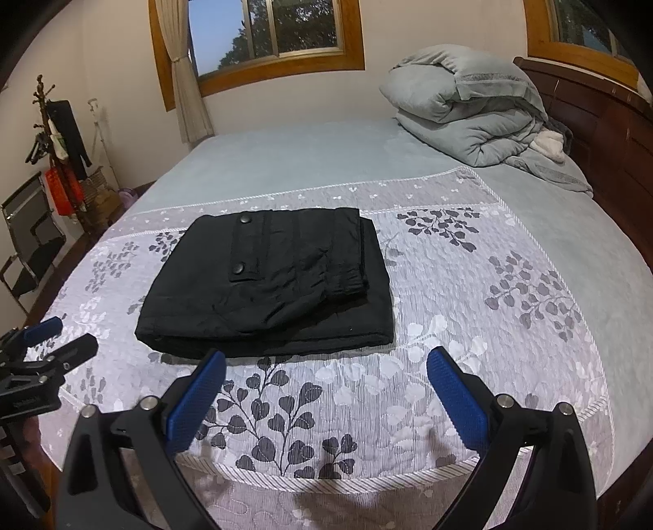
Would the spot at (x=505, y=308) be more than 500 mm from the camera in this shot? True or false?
false

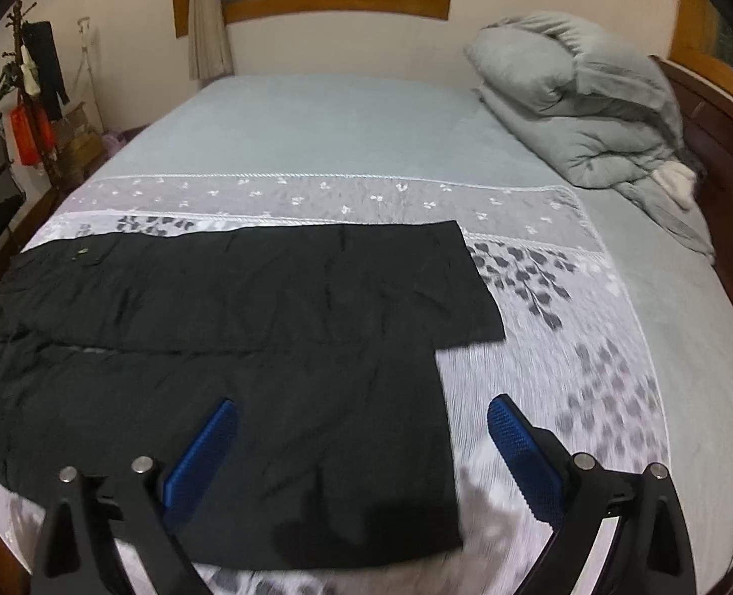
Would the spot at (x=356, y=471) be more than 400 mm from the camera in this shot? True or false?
false

